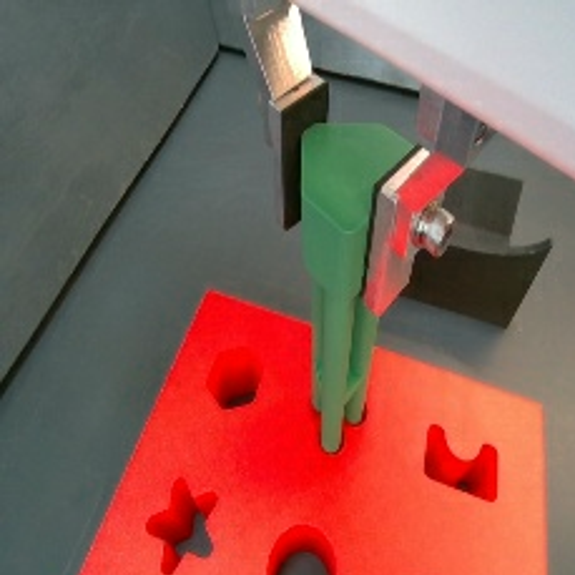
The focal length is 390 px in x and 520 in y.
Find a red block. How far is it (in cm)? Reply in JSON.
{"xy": [433, 508], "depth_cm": 21.4}
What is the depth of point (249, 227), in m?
0.372
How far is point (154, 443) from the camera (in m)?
0.227
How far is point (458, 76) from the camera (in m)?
0.071
